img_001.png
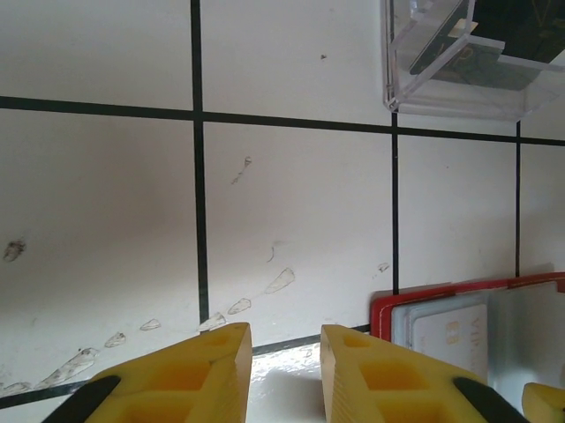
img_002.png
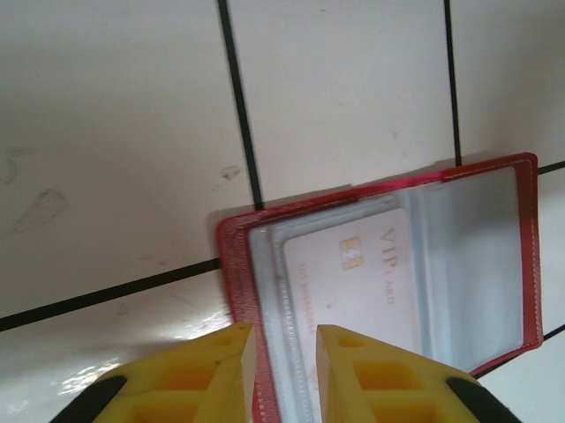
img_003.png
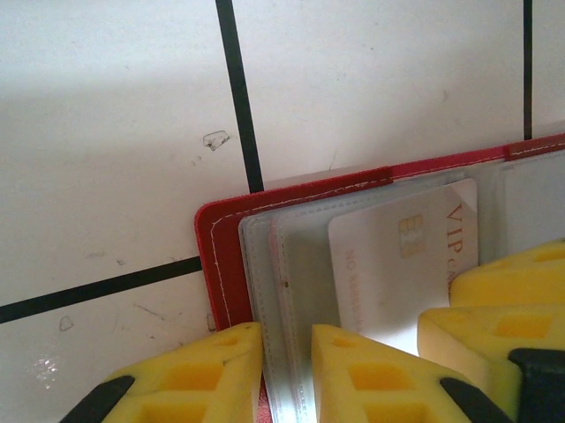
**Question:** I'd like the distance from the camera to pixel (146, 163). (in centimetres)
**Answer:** 8

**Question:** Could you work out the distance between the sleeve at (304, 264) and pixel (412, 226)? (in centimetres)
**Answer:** 3

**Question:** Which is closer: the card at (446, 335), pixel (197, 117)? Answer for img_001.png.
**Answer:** pixel (197, 117)

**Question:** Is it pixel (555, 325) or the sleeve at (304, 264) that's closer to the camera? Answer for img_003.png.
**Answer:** pixel (555, 325)

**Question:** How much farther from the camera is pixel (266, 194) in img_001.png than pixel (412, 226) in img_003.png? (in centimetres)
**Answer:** 5

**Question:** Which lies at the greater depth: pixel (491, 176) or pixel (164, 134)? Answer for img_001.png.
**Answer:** pixel (491, 176)

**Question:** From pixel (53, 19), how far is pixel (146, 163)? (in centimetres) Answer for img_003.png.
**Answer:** 3

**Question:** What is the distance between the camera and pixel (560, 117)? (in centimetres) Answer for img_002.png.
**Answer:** 19

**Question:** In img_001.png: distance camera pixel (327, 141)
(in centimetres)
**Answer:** 16

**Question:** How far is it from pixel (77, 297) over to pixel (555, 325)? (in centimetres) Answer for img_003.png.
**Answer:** 10

